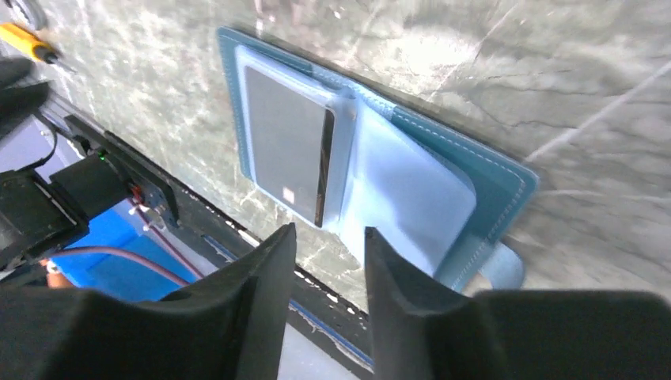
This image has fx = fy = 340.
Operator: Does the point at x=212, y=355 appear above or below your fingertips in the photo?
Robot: Below.
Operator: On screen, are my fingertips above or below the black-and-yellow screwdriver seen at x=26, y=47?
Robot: Below.
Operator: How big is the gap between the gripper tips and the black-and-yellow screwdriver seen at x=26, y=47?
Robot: About 391 millimetres.
